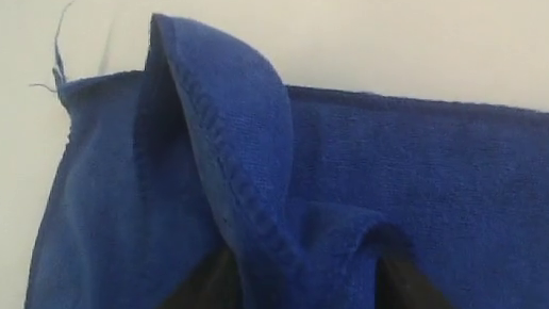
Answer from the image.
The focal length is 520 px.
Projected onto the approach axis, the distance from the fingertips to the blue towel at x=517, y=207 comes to 0.04 m.
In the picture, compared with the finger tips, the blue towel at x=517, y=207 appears higher.
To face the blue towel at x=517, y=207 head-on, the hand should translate 0.06 m to the right and 0.00 m up.
